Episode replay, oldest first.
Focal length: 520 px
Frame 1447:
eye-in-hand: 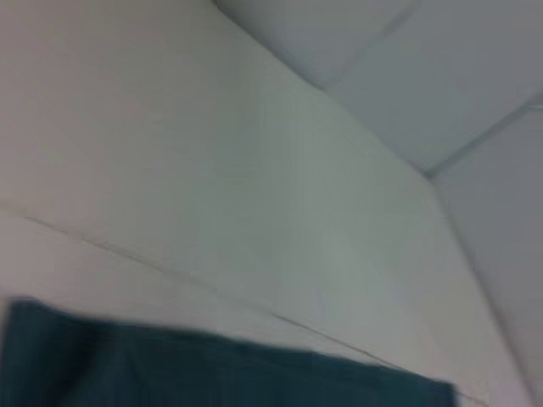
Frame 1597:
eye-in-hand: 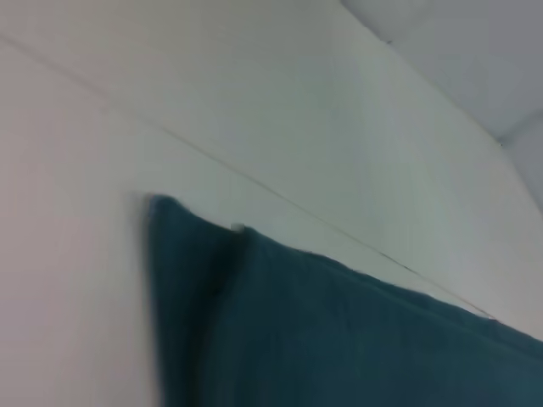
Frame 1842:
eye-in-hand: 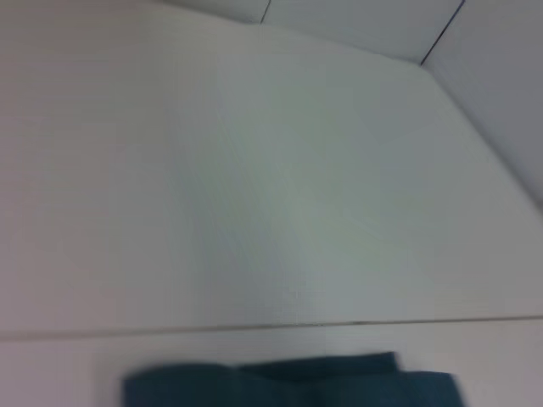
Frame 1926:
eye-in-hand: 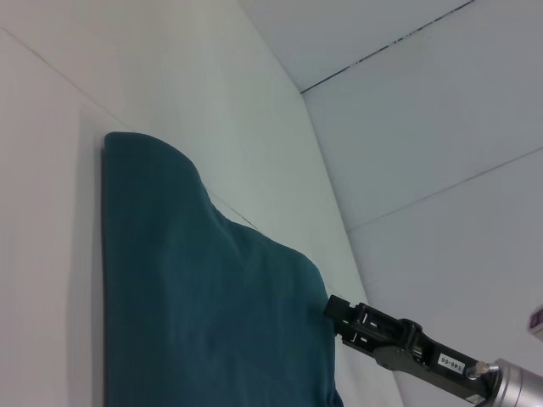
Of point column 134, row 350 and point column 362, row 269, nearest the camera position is point column 134, row 350.
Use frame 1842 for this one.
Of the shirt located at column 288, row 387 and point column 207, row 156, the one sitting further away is point column 207, row 156.
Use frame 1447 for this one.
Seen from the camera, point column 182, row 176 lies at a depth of 48 cm.
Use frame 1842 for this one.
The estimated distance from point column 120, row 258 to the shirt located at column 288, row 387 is 17 cm.
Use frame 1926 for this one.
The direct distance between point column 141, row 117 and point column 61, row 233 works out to 18 cm.
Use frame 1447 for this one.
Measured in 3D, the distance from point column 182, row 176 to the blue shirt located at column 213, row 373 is 19 cm.
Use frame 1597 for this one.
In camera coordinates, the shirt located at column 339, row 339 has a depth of 33 cm.
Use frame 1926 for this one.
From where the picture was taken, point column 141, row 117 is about 44 cm away.
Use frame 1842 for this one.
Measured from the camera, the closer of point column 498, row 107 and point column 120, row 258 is point column 120, row 258.
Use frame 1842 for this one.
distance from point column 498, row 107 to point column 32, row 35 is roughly 73 cm
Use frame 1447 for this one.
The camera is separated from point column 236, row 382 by 38 cm.
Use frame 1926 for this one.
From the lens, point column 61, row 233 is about 29 cm away.
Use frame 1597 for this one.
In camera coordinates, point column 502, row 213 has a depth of 84 cm.
